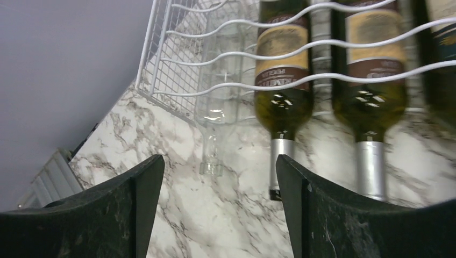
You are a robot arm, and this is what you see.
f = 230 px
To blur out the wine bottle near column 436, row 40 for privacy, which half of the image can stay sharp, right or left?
left
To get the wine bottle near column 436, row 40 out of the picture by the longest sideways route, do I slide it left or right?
left
